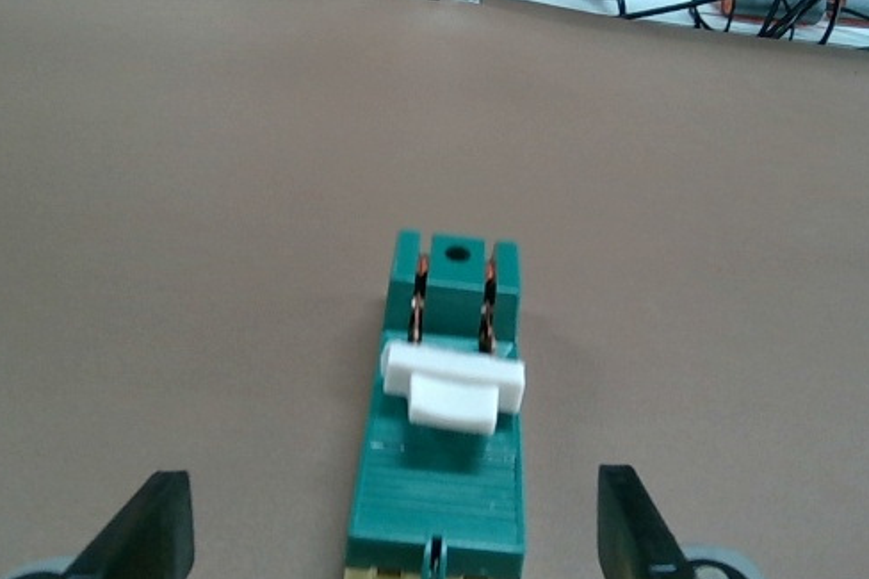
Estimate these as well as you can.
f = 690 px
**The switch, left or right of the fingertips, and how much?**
1 centimetre to the right.

